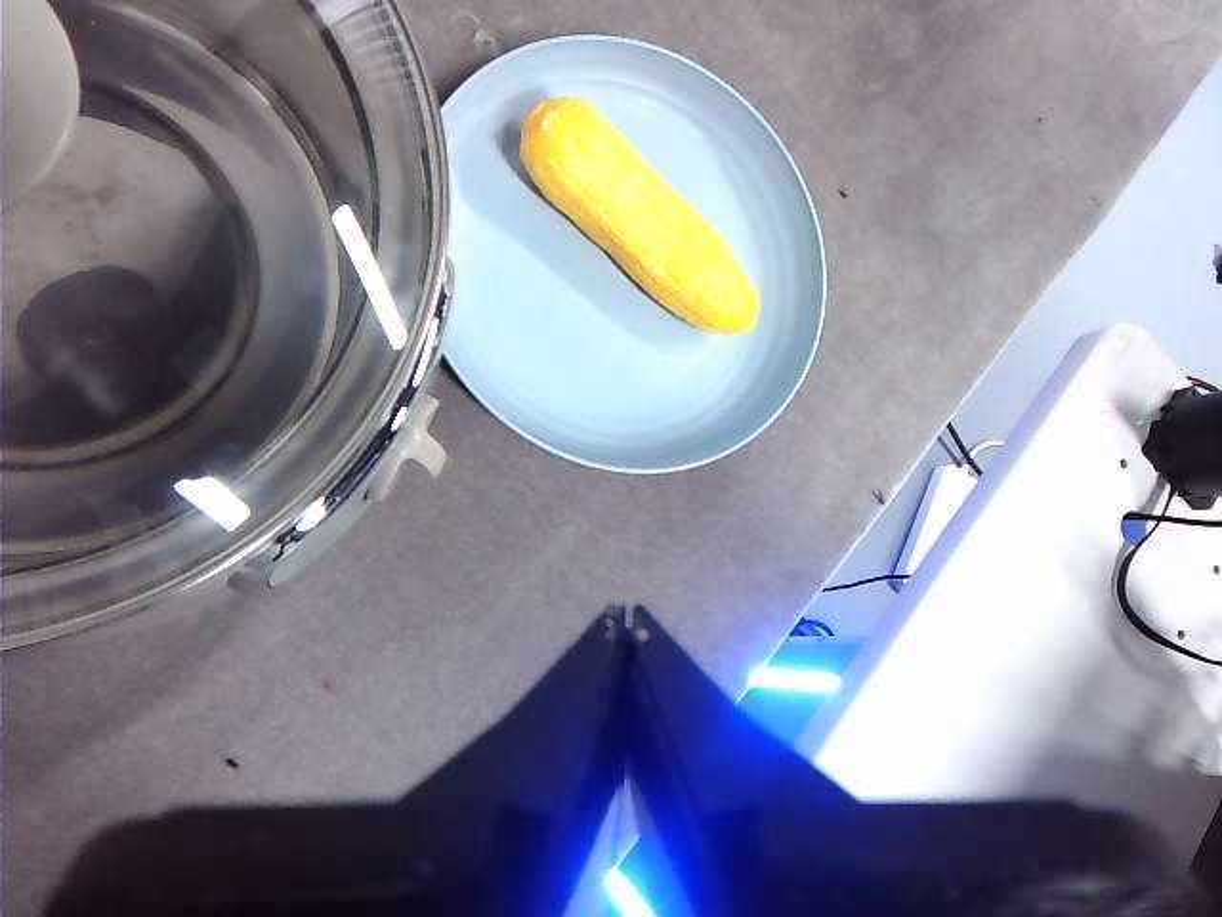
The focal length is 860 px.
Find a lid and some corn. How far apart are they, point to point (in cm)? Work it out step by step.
Lid: pixel (191, 287), depth ≈ 32.4 cm
Corn: pixel (638, 209), depth ≈ 38.5 cm
Gap in the image plane ≈ 17.3 cm
Depth gap = 38.5 − 32.4 = 6.1 cm
Total distance = √(gap in the image plane² + depth gap²) = √(17.3² + 6.1²) = 18.3 cm
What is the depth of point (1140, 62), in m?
0.54
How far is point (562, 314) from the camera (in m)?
0.39
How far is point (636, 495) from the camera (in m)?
0.40
